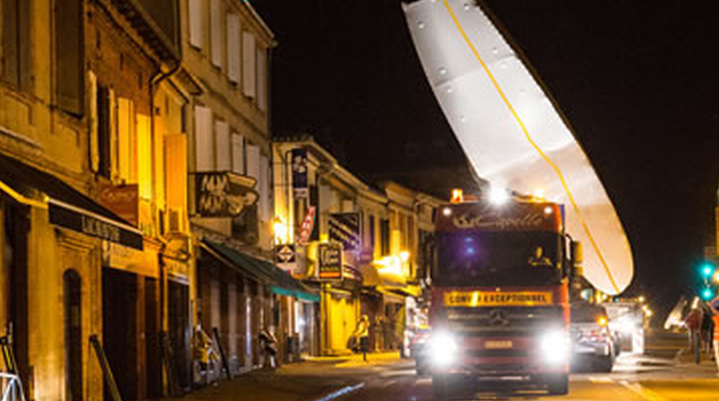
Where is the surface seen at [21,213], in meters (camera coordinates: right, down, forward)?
(-4.70, 0.18, 20.59)

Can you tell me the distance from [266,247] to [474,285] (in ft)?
58.4

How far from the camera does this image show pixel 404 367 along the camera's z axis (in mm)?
43143

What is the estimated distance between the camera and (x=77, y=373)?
76.3 ft

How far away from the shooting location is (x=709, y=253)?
2303 inches

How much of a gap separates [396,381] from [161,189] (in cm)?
795

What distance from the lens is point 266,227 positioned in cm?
4307

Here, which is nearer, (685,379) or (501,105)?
(685,379)

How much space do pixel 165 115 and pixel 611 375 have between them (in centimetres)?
1323

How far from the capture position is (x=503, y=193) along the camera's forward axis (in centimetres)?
2605

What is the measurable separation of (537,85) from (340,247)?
10.8 metres

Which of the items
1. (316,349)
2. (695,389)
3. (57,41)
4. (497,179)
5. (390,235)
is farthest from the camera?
(390,235)

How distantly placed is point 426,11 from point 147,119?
14217mm

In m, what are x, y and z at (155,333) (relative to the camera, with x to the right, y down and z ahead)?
(-3.87, 2.54, 27.98)

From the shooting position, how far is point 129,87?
26928mm

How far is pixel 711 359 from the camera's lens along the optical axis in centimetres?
4686

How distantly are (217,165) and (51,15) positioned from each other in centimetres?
1388

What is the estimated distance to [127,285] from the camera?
2696 centimetres

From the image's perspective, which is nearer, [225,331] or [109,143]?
[109,143]

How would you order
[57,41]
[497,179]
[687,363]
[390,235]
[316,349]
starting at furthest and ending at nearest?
[390,235] > [316,349] > [687,363] > [497,179] > [57,41]

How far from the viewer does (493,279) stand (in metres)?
25.5

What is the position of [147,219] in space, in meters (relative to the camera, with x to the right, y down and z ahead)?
(-3.92, 0.35, 27.28)
